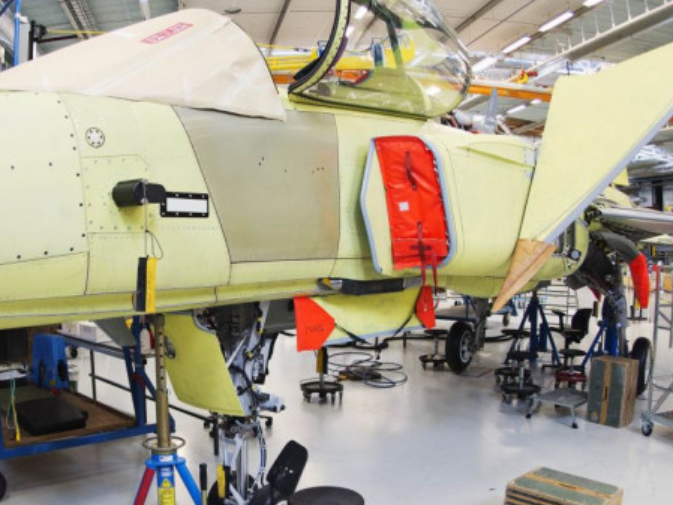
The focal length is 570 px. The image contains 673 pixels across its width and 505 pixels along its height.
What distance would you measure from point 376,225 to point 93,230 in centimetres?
170

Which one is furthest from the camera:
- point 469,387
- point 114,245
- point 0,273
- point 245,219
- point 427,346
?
point 427,346

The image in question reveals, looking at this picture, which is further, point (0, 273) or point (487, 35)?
point (487, 35)

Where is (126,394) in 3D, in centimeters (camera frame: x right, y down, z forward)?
(-319, 216, 800)

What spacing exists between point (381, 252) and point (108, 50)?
1797 mm

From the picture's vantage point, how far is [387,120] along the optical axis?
3.81 metres

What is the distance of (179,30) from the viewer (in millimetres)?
2928

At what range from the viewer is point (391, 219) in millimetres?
3447

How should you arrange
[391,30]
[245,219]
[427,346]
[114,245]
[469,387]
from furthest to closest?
1. [427,346]
2. [469,387]
3. [391,30]
4. [245,219]
5. [114,245]

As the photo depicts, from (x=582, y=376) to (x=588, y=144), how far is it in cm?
529

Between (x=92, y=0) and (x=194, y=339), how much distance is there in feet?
34.2

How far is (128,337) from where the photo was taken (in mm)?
4128

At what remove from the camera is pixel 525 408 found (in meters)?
8.02

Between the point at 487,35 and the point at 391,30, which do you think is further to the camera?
the point at 487,35

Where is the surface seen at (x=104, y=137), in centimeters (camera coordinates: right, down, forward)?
(-100, -49, 231)

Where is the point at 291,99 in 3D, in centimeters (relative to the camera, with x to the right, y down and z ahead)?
(-30, -85, 334)

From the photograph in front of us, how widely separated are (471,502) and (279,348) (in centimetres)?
696

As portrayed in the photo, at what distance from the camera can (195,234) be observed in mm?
2582

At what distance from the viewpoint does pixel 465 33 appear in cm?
1578

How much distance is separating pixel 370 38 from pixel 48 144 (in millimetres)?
2175

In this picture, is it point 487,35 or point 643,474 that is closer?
point 643,474

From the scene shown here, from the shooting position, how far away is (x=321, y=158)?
3.25m

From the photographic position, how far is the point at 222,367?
3.32 meters
